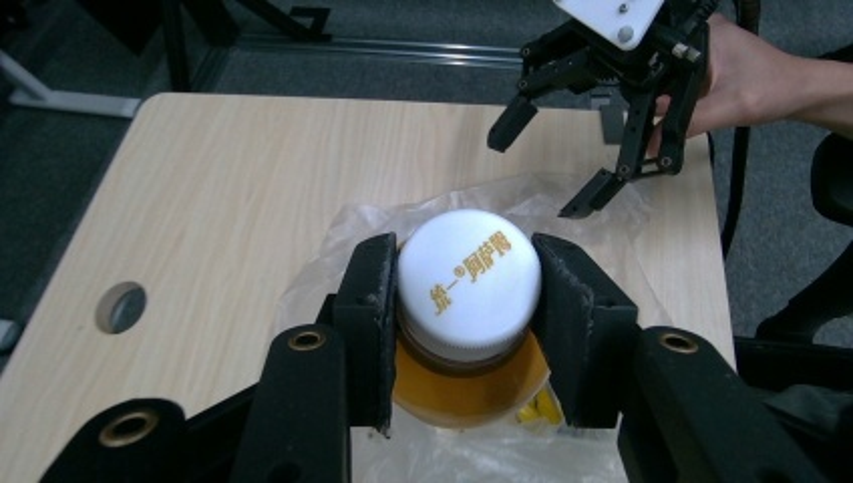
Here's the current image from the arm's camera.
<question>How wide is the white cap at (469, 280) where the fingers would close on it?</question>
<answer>roughly 0.030 meters</answer>
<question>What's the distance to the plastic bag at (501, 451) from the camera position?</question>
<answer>roughly 0.314 meters</answer>
